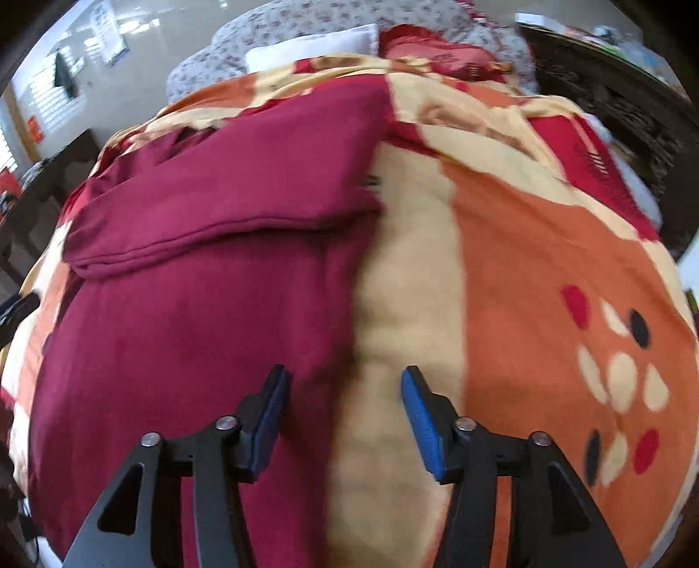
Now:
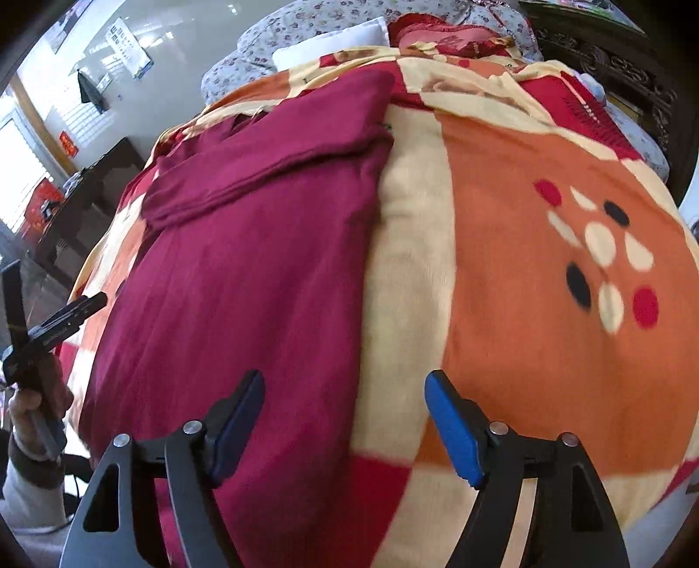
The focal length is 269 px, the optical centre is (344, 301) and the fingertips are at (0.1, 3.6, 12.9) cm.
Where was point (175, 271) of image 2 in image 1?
[96, 347]
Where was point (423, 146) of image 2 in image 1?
[426, 220]
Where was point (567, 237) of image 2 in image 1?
[593, 383]
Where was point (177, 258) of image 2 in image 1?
[97, 329]
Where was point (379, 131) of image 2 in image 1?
[361, 198]
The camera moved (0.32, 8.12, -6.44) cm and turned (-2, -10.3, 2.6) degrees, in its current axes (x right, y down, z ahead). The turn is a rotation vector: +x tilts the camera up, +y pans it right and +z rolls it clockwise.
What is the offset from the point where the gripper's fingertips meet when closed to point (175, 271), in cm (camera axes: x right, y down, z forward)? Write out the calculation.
Same point in image 1: (96, 347)
Lens distortion: too large to triangulate
Estimated depth ≈ 24.1 cm
Right of the camera ≈ -17.7 cm
Down from the camera ≈ -3.1 cm
Offset = (right, down, depth) - fingertips = (-17.7, -3.1, 24.1) - (0.1, 3.6, 12.9) = (-17.8, -6.7, 11.2) cm
Between the fingers? no
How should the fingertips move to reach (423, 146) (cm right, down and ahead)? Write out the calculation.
Same point in image 1: (426, 220)
Lens distortion: too large to triangulate
Estimated depth ≈ 20.4 cm
Right of the camera ≈ 7.1 cm
Down from the camera ≈ -13.9 cm
Offset = (right, down, depth) - fingertips = (7.1, -13.9, 20.4) - (0.1, 3.6, 12.9) = (7.0, -17.5, 7.5) cm
Between the fingers? no
